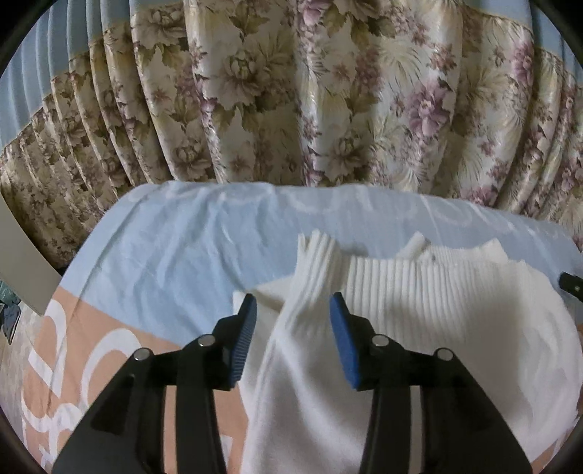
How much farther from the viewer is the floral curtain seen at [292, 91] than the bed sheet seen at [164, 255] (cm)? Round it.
about 20cm
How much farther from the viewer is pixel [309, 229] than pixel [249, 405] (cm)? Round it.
about 14cm
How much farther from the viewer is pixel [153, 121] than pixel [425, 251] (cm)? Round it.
about 20cm
